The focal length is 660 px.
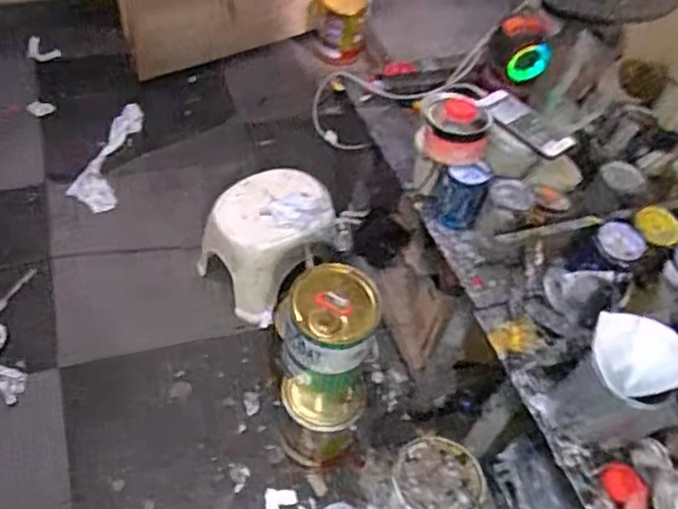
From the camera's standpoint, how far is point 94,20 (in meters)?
2.09

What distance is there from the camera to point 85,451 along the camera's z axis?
1.37 m

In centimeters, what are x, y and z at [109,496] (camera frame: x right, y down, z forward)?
(-46.7, 49.4, 132.1)

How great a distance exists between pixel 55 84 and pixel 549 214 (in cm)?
191.1

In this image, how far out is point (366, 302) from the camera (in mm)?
1202

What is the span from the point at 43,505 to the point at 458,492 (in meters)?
0.82

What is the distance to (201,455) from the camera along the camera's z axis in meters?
1.40

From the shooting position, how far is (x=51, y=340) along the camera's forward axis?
1721mm

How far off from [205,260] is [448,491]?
0.83 metres

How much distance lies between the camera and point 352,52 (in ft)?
7.99

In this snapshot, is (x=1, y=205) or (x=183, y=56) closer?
(x=1, y=205)

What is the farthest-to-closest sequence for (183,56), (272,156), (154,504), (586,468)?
(183,56)
(272,156)
(154,504)
(586,468)

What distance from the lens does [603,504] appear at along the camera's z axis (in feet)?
2.80

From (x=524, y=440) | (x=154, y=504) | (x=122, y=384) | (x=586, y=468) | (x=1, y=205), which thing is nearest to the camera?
(x=586, y=468)

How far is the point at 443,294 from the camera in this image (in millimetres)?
1368

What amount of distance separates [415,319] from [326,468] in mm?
373

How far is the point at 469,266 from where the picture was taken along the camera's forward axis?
3.487 feet

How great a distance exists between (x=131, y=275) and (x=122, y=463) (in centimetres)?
57.9

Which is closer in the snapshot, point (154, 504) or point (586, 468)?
point (586, 468)

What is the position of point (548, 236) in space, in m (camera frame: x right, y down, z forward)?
(0.331, -0.029, 1.061)

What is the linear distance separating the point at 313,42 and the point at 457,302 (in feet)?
4.88

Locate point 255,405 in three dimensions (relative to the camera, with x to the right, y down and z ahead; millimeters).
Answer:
(-189, 340, 1477)

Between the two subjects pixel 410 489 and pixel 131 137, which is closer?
pixel 410 489
